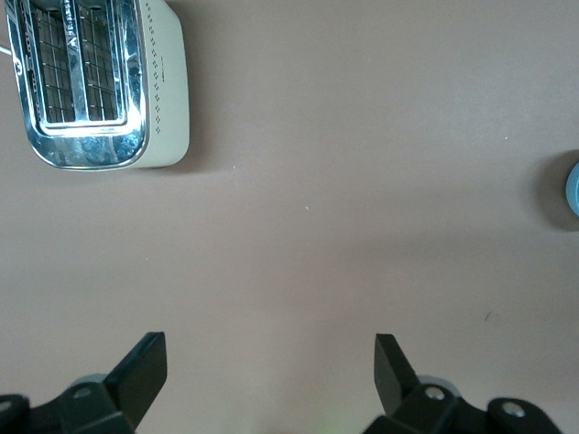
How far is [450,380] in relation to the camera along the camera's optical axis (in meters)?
0.635

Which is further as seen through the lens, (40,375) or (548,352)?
(40,375)

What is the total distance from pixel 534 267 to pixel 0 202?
36.85 inches

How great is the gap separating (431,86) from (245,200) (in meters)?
0.350

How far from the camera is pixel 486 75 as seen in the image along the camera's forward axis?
0.551 m

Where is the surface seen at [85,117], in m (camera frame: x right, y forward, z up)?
(-0.247, 0.430, 0.120)

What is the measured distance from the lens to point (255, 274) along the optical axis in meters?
0.623

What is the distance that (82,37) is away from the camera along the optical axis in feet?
1.388

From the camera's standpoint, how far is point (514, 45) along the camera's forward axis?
1.778 feet

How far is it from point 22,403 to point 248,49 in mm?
560

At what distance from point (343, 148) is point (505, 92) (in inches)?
10.53

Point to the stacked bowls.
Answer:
(575, 190)

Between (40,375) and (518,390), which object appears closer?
(518,390)

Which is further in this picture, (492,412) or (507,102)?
(507,102)

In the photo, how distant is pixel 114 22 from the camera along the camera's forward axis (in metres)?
0.411

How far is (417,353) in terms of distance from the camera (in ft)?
2.067

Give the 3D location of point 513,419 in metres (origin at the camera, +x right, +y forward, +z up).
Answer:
(0.059, 0.092, -0.053)

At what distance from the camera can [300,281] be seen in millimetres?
620
